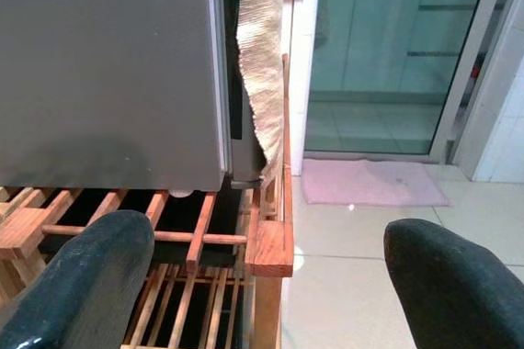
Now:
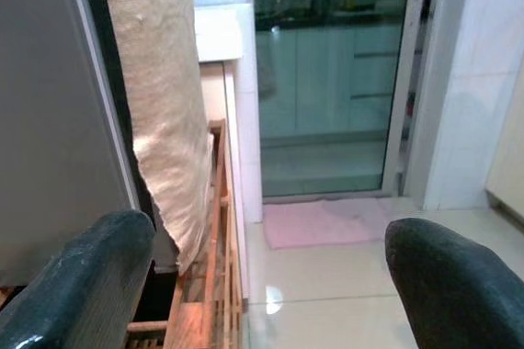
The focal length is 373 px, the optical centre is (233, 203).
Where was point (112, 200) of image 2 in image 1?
[202, 98]
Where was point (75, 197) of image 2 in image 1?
[163, 91]
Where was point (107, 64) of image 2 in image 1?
out of view
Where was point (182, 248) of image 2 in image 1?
[269, 160]
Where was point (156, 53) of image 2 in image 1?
out of view
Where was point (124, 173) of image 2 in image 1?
[220, 66]
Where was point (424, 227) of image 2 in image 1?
on the gripper
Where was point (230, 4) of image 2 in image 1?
out of view
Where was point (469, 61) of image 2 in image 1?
out of view
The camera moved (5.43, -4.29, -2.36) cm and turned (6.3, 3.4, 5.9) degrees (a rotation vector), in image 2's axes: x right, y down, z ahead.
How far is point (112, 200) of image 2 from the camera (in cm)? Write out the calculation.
Match in image 1: (202, 98)
Lens distortion: small
Corrected for the turn = (202, 98) rotated by (-6.3, -3.4, -5.9) degrees = (172, 145)
Disparity in x = 172 - 112 = 60 px
Pixels from centre = 172 - 233 = -61 px
Depth = (focal length × move right - pixels from centre × move ahead) / disparity = (373 × 5.43 - (-61) × (-2.36)) / 60 = (2025.39 - 143.96) / 60 = 1881.43 / 60 = 31.4 cm
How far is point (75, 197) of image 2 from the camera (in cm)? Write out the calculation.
Match in image 1: (163, 91)
Lens distortion: small
Corrected for the turn = (163, 91) rotated by (-6.3, -3.4, -5.9) degrees = (133, 142)
Disparity in x = 133 - 75 = 58 px
Pixels from centre = 133 - 233 = -100 px
Depth = (focal length × move right - pixels from centre × move ahead) / disparity = (373 × 5.43 - (-100) × (-2.36)) / 58 = (2025.39 - 236) / 58 = 1789.39 / 58 = 30.9 cm
